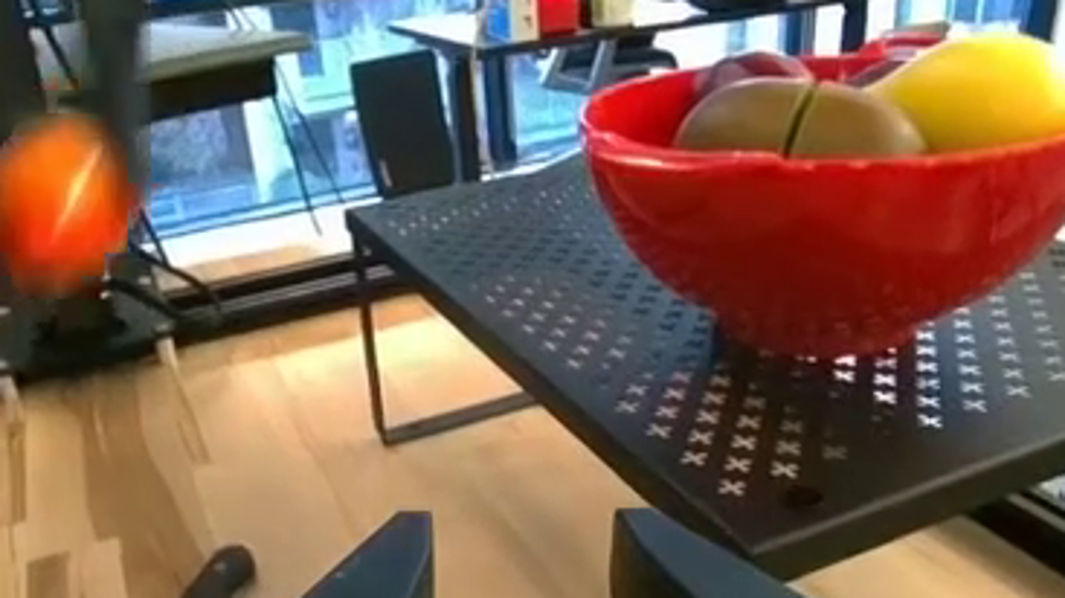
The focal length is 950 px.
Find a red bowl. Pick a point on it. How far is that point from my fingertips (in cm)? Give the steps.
Where the fingertips would meet: at (540, 543), depth ≈ 10.9 cm
Red bowl: at (825, 251), depth ≈ 23.5 cm
Forward = object depth − fingertip depth = 23.5 − 10.9 = 12.6 cm
Right of the fingertips ≈ 8.3 cm
Down from the fingertips ≈ -5.1 cm
Distance = √(forward² + right² + down²) = √(12.6² + 8.3² + (-5.1)²) = 15.9 cm
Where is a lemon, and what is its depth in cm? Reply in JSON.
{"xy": [988, 91], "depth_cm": 24.6}
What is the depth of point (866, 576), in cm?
40.2
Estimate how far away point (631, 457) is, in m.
0.252
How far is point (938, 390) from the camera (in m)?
0.265
